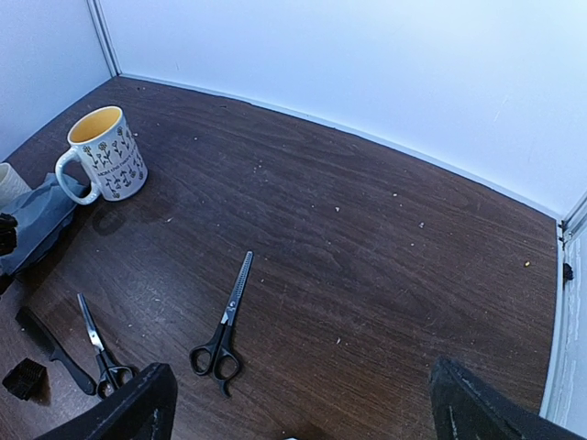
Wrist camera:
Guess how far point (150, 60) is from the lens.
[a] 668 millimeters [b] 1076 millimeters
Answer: [a]
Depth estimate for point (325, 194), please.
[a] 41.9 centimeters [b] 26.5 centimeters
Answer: [a]
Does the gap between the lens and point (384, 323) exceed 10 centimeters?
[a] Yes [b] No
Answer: [a]
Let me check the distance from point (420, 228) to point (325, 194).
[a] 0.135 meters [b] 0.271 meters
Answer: [a]
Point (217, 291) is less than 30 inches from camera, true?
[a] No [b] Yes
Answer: [b]
